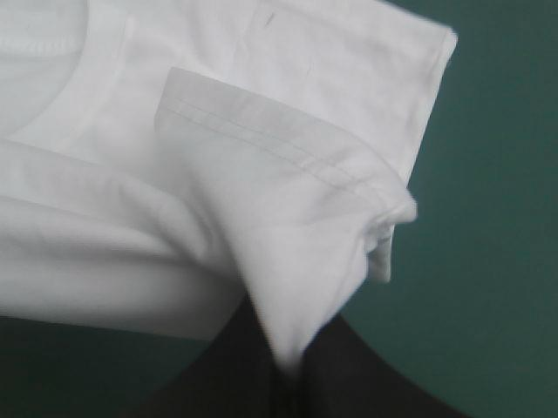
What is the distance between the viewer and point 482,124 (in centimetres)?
27.2

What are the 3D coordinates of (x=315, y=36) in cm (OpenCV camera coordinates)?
(2.2, -9.2, 26.0)

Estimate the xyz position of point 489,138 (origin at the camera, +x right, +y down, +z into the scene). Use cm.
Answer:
(13.2, -3.2, 27.1)

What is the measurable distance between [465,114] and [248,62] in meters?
0.139

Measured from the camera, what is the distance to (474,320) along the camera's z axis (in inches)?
10.33

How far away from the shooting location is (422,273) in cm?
26.2

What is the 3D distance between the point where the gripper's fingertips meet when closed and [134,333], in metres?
0.155

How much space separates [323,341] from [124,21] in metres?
0.225

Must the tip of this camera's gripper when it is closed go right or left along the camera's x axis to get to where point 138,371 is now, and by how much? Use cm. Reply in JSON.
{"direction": "left", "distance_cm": 8.0}

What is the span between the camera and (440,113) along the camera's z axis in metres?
0.270

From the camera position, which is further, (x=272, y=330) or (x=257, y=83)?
(x=257, y=83)

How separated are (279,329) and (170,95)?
0.595 ft

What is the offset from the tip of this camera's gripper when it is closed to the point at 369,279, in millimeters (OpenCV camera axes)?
(54, 23, 137)

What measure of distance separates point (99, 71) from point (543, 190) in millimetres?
273

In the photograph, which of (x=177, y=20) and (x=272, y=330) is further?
(x=177, y=20)

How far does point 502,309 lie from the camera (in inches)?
10.40

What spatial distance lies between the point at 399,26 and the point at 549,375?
232 mm

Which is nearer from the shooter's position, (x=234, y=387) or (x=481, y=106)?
(x=234, y=387)

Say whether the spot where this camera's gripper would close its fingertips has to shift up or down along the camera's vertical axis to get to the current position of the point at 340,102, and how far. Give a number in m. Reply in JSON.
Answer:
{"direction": "up", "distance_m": 0.084}

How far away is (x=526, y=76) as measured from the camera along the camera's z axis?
0.904 ft

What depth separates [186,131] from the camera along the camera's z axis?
234mm

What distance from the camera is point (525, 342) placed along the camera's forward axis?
26.4 cm

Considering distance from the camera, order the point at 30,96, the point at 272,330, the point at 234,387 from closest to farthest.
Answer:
the point at 234,387, the point at 272,330, the point at 30,96

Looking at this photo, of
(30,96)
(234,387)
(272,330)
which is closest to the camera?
(234,387)

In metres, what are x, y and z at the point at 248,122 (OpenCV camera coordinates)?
(-0.016, -0.036, 0.235)

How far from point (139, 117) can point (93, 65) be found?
0.038 meters

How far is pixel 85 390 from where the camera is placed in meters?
0.241
